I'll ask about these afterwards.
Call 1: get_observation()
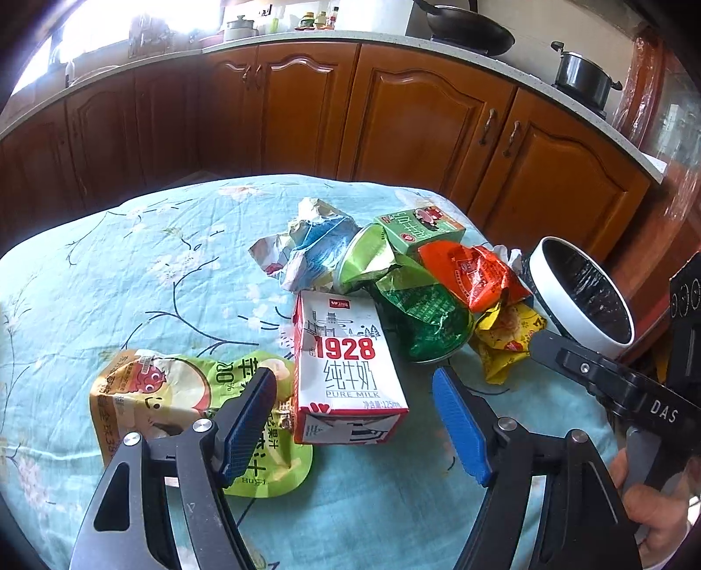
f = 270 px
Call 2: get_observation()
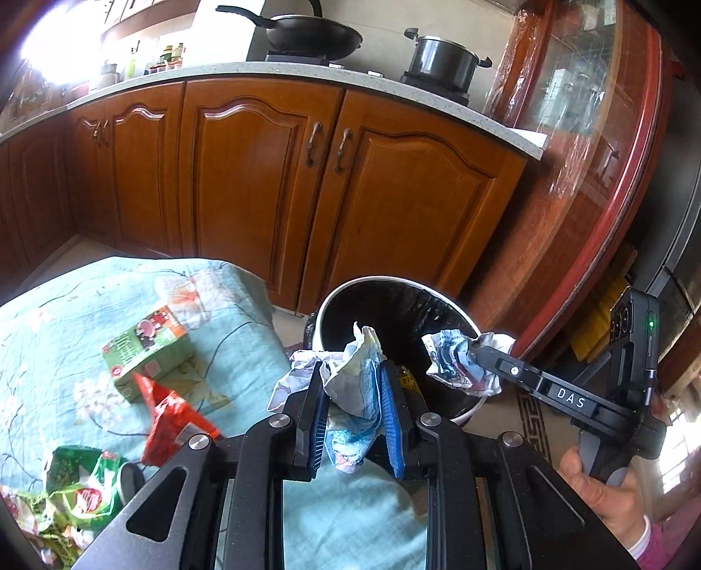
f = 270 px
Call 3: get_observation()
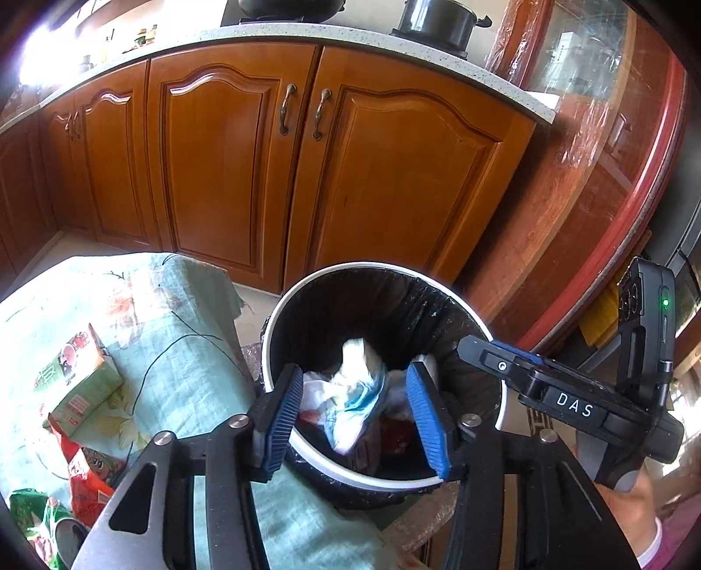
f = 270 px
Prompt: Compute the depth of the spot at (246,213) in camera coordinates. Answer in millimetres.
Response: 523 mm

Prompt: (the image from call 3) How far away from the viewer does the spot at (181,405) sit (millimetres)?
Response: 140 mm

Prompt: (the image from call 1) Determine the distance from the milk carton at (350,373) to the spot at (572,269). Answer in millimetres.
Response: 385 mm

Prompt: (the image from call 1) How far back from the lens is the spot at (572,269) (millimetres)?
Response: 305 mm

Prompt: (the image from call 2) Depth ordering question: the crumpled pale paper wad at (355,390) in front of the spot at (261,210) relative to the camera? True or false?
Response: true

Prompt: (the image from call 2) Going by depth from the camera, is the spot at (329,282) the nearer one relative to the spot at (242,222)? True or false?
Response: false

